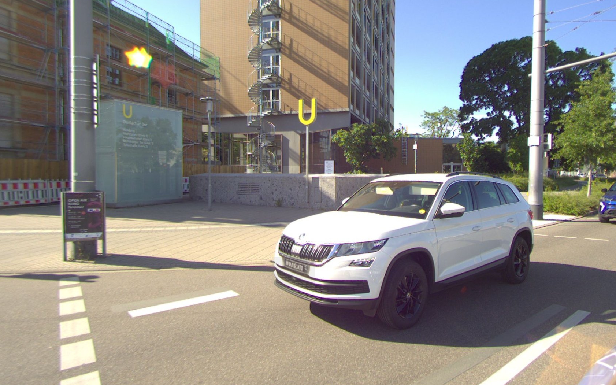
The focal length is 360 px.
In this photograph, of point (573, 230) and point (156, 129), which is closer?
point (573, 230)

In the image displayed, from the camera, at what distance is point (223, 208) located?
48.3ft

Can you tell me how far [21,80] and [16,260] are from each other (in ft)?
54.0

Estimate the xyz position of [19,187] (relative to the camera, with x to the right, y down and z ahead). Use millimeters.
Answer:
(-11901, -228, 15281)

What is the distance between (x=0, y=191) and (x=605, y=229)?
70.6ft

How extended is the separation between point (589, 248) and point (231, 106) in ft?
124

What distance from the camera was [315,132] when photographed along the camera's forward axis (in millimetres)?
45500

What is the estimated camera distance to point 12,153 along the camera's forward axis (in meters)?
19.0

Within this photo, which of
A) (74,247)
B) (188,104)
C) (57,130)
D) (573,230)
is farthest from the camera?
(188,104)

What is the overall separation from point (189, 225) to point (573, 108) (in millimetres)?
20579

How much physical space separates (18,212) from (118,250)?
25.9ft

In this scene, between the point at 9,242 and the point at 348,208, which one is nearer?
the point at 348,208

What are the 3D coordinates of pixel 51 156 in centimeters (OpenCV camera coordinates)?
(-1441, -193, 2074)

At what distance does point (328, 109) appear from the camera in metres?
37.4

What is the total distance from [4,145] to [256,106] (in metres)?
24.5

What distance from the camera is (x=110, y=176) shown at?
14.6 metres

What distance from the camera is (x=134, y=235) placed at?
9.14 metres

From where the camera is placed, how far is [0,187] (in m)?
14.7

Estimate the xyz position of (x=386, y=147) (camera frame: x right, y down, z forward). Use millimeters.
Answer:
(7492, -4169, 34449)

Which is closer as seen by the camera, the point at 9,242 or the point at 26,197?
the point at 9,242

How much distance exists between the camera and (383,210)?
4.65 meters

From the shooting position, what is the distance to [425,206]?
14.2ft

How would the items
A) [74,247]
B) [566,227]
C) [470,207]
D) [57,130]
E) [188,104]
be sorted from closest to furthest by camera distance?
[470,207]
[74,247]
[566,227]
[57,130]
[188,104]
